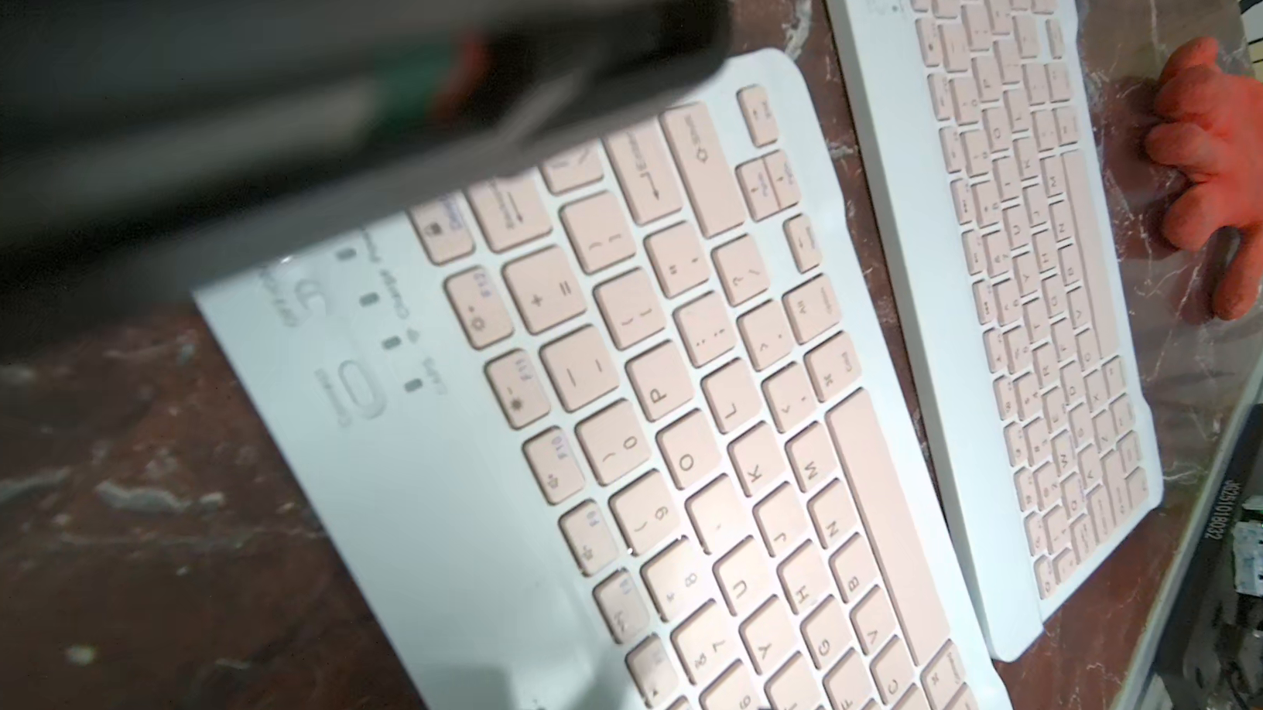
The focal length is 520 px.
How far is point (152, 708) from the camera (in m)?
0.08
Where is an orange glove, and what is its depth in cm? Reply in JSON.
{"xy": [1232, 138], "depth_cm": 27.4}
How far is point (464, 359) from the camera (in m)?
0.10
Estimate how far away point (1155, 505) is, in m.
0.25
